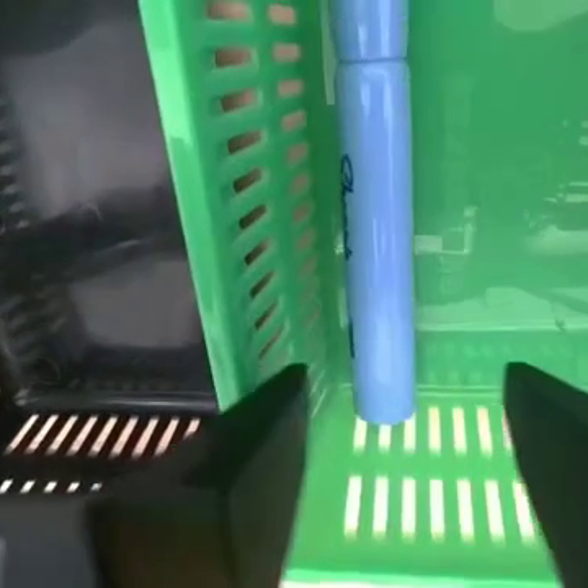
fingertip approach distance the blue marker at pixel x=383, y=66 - 22 mm
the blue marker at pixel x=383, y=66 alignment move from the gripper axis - left: 6 mm; up: 63 mm
